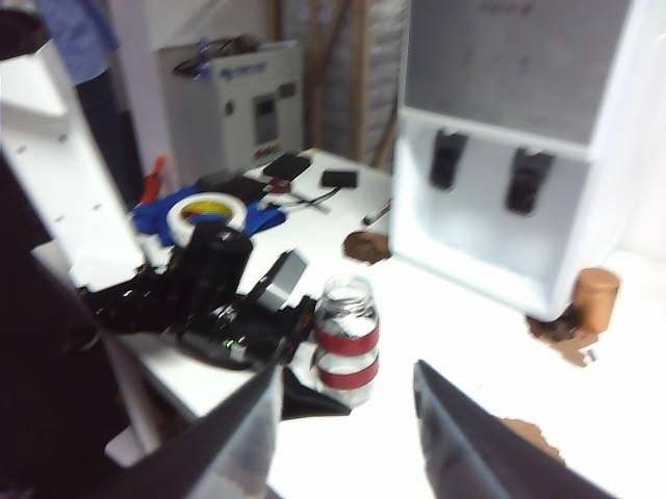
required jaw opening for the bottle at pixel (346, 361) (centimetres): 6
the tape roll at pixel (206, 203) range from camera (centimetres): 78
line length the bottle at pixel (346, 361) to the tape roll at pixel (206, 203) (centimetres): 45
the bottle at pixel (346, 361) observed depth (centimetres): 44
